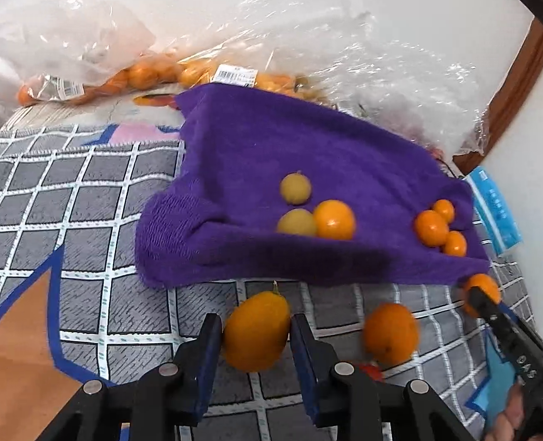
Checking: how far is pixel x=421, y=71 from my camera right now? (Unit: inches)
10.3 in.
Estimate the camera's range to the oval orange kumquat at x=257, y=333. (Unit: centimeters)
10.1 cm.
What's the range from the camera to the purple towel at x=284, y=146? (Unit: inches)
10.0 in.
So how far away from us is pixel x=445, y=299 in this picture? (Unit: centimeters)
20.3 cm.
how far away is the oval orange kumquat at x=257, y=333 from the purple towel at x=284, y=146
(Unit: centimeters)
19.8 cm.
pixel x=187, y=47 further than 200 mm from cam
Yes.
